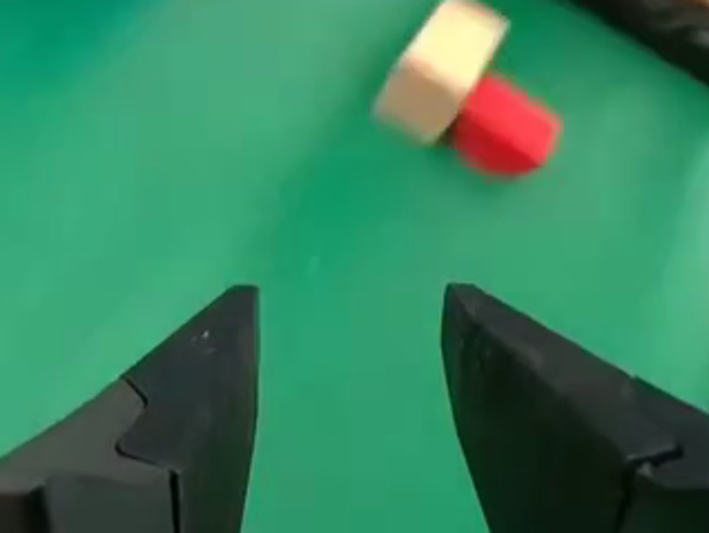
Operator: distance from camera to the small red block at (504, 128)?
A: 11.2 cm
B: 17.5 cm
C: 27.6 cm
D: 7.1 cm
Robot: C
Operator: Set the gripper width for the small red block at (504, 128): how wide is it?
A: 3.7 cm
B: 15.0 cm
C: 7.5 cm
D: 1.9 cm
Robot: A
